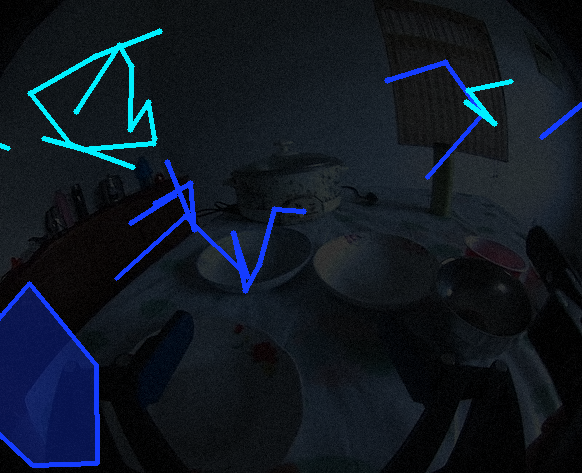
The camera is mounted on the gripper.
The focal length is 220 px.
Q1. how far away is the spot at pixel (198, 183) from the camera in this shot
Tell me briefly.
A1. Estimated at 2283 millimeters.

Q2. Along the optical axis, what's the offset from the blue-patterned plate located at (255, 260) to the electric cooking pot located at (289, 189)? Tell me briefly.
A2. Roughly 89 millimeters farther from the camera.

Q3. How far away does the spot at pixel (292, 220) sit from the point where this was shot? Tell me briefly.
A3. Close to 472 millimeters.

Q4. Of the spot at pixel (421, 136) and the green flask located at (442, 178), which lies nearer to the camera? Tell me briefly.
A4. The green flask located at (442, 178).

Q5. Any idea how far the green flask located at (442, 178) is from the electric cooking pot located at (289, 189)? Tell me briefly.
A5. I'd say 383 millimeters.

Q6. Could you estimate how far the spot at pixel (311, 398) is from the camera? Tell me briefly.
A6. Close to 155 millimeters.

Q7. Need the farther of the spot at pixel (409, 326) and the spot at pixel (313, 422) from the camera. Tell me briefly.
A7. I think the spot at pixel (409, 326).

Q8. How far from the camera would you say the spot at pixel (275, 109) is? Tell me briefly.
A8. I'd estimate 1670 millimeters.

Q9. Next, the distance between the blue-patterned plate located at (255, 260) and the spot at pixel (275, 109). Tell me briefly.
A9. 1802 millimeters

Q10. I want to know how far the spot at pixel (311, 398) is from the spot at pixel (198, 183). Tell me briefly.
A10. 2501 millimeters

